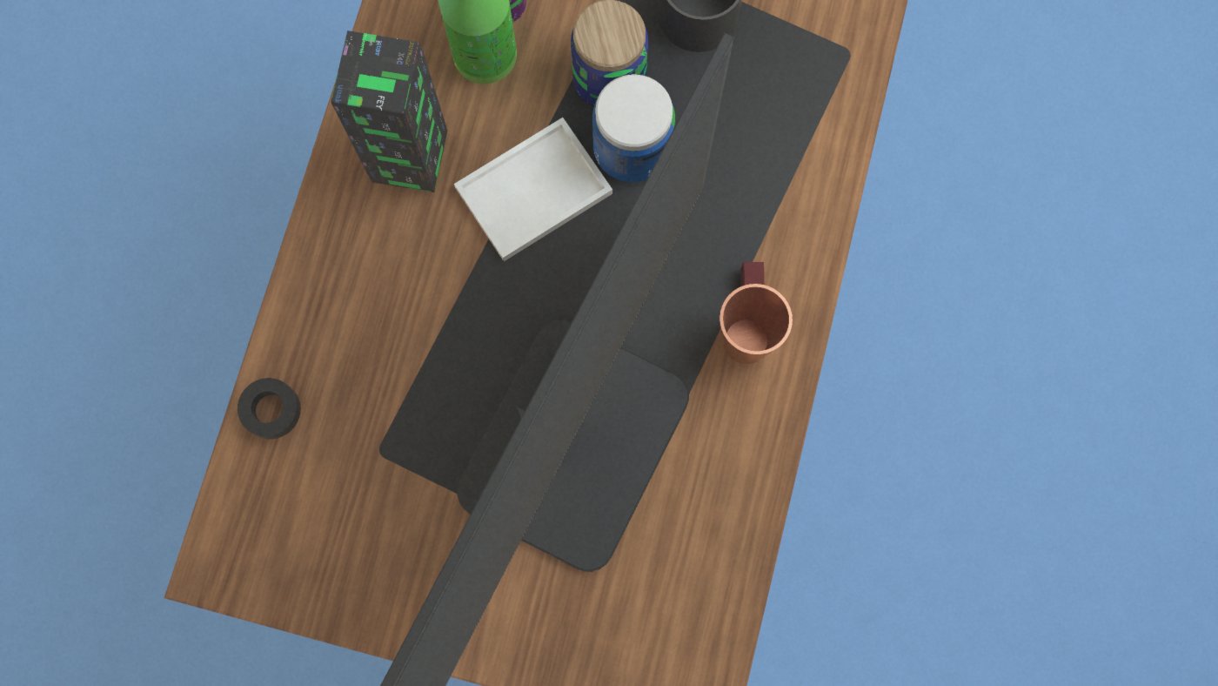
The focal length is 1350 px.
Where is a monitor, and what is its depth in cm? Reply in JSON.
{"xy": [558, 409], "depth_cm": 105.7}
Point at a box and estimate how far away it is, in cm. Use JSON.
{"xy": [391, 110], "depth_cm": 121.7}
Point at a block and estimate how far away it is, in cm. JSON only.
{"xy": [752, 273], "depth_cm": 137.7}
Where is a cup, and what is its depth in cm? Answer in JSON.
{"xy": [754, 322], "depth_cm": 139.2}
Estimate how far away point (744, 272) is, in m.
1.377
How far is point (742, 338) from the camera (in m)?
1.389
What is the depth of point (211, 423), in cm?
213.5
